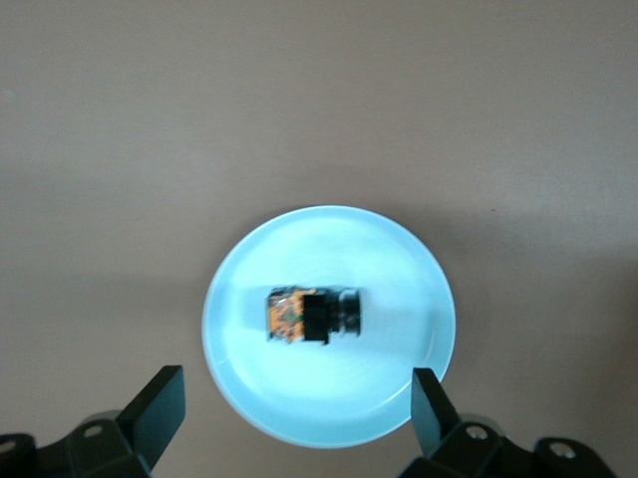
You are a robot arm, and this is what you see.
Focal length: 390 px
Input: The distance from the gripper fingertips to the point at (311, 313) is what in cm? Return JSON.
Output: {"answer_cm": 10.9}
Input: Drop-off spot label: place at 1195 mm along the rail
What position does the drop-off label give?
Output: 1195 mm
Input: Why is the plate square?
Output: The plate isn't square; it's round.
Input: I want to know how far the light blue plate at (244, 261) is from the camera. [cm] Return JSON.
Output: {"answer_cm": 28.8}
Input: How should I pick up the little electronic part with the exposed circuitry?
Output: Gently, by its edges.
Input: How far do I shift left or right to line up with the light blue plate at (244, 261) in cm? Return JSON. Use signs: + is right.
Output: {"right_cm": -4.8}
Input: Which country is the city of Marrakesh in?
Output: Marrakesh is in Morocco.
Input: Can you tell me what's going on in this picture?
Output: A small electronic device with a black cylindrical end sits on a round light blue plate on a plain greyish surface, with two dark gripper fingers at the bottom edge.
